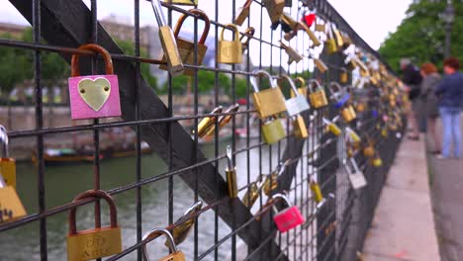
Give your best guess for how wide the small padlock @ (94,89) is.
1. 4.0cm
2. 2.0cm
1. 4.0cm
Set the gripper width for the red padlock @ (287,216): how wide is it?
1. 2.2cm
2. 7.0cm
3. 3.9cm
3. 3.9cm
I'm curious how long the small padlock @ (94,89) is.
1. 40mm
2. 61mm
2. 61mm
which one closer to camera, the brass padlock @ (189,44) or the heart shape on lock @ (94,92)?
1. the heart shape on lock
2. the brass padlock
1. the heart shape on lock
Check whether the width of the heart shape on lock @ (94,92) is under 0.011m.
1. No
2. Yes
1. No
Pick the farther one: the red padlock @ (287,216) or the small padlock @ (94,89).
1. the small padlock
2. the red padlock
2. the red padlock
